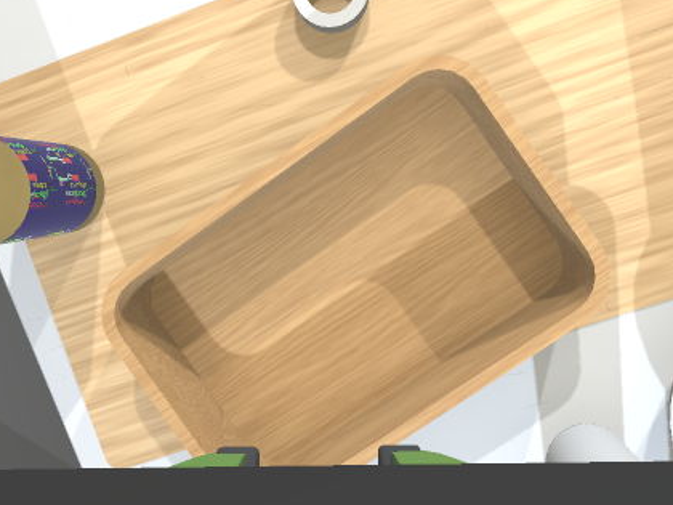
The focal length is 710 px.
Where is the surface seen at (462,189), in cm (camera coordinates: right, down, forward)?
(8.2, -4.1, 46.6)

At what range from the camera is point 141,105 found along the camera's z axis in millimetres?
475

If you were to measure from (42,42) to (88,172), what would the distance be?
0.099m

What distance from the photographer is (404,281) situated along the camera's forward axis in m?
0.474

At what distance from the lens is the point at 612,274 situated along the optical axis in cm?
46.9

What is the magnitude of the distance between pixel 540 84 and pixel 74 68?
0.311m

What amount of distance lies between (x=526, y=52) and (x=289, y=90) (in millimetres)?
156

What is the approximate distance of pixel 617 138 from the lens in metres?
0.460

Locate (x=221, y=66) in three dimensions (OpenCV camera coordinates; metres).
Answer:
(-0.077, -0.124, 0.469)

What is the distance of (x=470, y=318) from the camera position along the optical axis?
47.4 cm

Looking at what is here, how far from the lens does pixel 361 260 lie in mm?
474

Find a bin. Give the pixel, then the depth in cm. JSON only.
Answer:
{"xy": [361, 279], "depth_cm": 47.5}

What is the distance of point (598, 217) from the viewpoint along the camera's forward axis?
1.528ft

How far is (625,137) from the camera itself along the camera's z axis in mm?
460

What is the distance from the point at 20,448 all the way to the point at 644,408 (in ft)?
2.504
